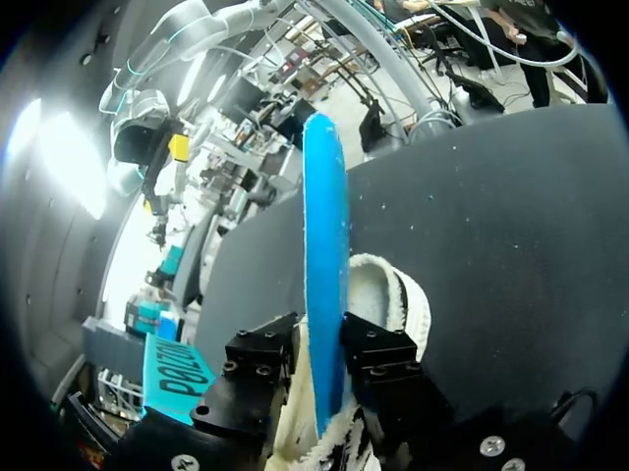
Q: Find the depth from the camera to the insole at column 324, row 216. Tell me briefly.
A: 0.081 meters from the camera.
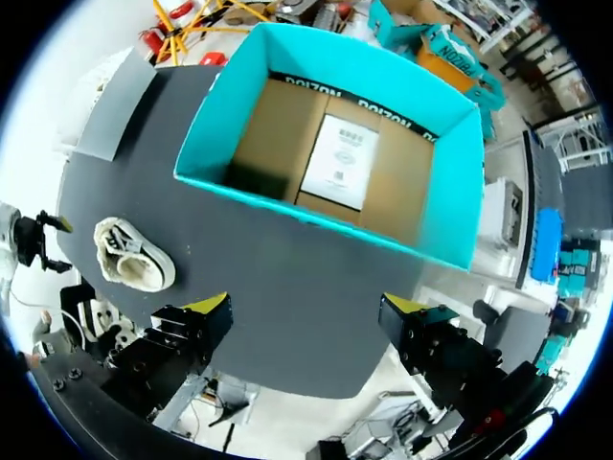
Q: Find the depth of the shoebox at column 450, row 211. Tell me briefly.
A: 0.281 meters from the camera.
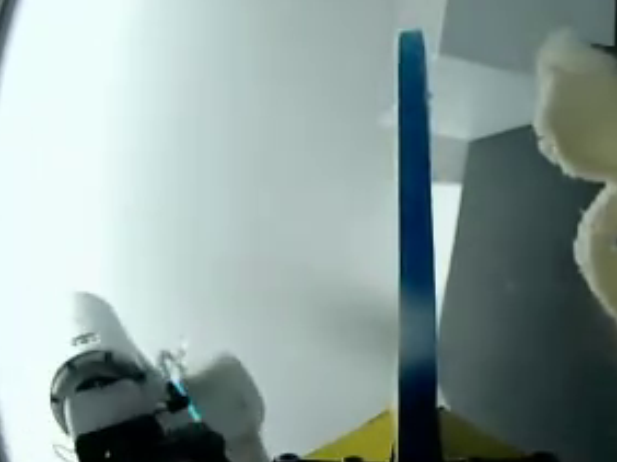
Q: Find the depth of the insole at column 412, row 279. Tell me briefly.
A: 0.099 meters from the camera.
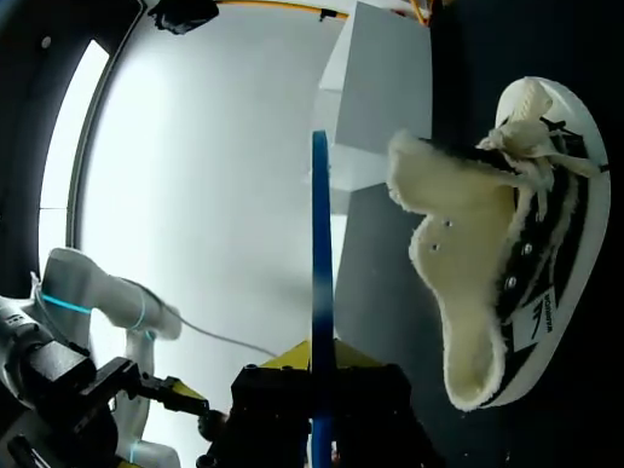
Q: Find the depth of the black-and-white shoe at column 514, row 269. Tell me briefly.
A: 0.092 meters from the camera.
